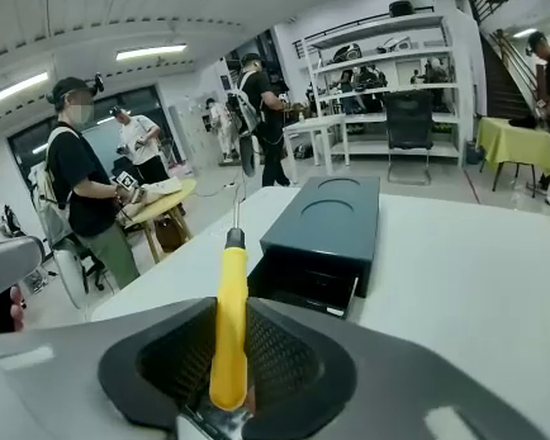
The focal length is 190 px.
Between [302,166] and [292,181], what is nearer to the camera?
[292,181]

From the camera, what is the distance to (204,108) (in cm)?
406.7

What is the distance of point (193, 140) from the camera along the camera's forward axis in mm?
3986

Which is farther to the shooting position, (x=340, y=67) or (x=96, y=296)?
(x=340, y=67)

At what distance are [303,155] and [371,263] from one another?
11.859ft

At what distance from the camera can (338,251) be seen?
233 millimetres

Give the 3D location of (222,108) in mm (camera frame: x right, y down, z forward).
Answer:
(-1118, -2553, 3832)

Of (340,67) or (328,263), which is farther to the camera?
(340,67)

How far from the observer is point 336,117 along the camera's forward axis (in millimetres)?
2389

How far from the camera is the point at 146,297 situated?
1.020ft

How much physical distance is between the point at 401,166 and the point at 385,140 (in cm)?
69.4

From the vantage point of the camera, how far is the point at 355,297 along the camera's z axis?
0.25m

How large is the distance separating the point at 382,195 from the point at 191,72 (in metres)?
5.63

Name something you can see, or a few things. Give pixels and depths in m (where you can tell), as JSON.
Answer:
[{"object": "screwdriver", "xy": [232, 311]}, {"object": "drawer", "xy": [306, 285], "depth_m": 0.279}]

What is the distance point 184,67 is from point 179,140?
1991 mm

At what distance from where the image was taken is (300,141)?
387.9 centimetres

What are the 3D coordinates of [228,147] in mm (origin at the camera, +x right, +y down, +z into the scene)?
(-1085, -1766, 4357)

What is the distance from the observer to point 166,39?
88.08 inches
